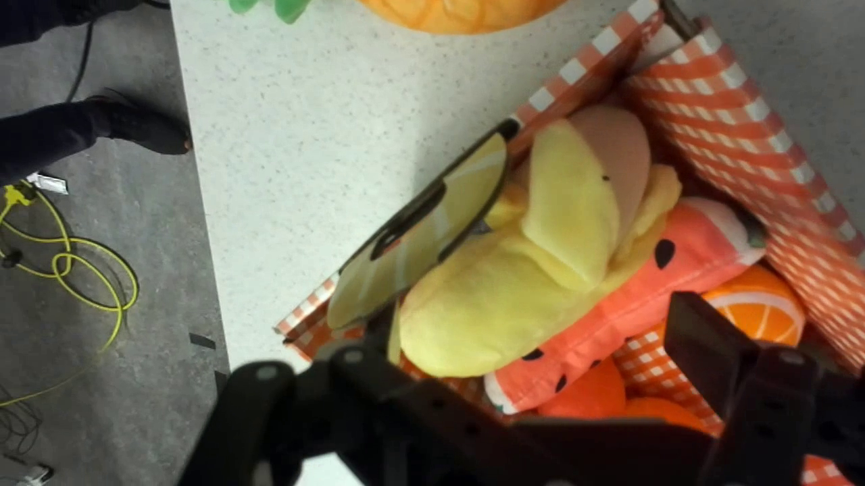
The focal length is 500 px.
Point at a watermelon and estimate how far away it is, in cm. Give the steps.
Position in the image: (628, 308)
Edges: (486, 384), (742, 216)
Size in pixels = √((742 − 486)² + (384 − 216)²) = 306 px
True size ≈ 13.0 cm
Distance from the camera = focal length × true size ÷ size in pixels = 500 × 13.0 ÷ 306 = 21.2 cm
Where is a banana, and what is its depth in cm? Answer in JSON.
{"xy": [486, 303], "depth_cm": 17.1}
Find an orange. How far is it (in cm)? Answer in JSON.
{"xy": [761, 307], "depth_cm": 20.3}
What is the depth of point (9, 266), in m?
1.76
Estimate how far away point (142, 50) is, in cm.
123.1
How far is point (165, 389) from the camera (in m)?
1.91
